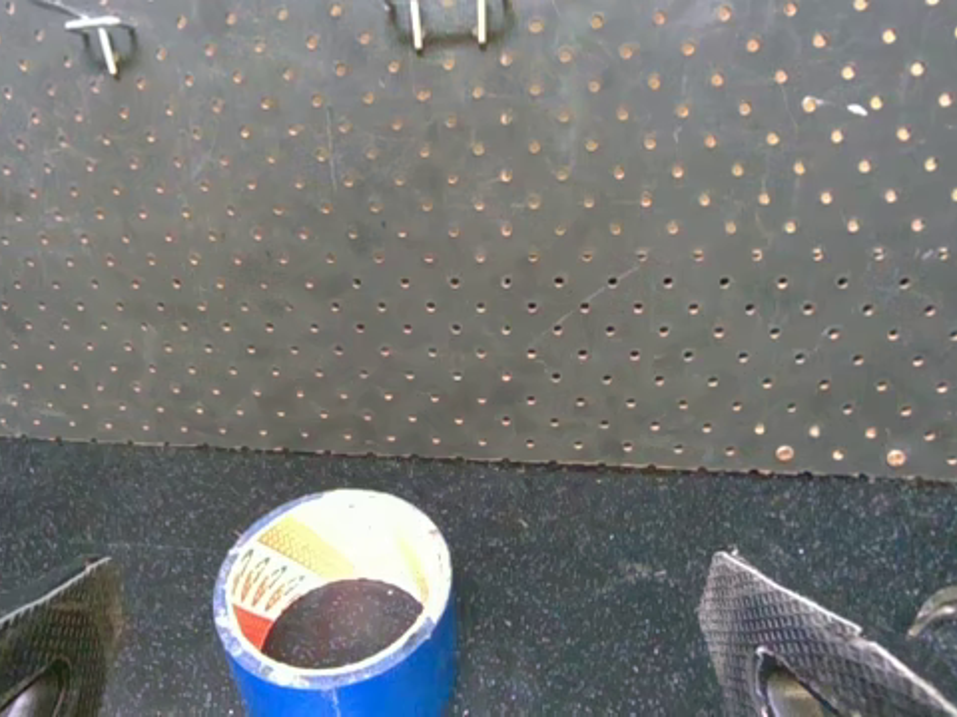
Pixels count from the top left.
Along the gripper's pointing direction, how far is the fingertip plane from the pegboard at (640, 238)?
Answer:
23.2 cm
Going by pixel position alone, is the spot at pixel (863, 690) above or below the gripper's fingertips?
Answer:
Below
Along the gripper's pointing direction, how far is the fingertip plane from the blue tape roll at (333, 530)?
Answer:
13.3 cm
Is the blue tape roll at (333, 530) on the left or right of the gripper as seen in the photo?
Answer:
Left
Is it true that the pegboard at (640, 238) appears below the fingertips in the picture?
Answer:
No
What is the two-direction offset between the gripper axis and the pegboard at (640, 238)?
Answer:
10.4 cm right / 2.1 cm down
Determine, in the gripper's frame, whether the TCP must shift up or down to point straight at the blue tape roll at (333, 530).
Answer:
Down
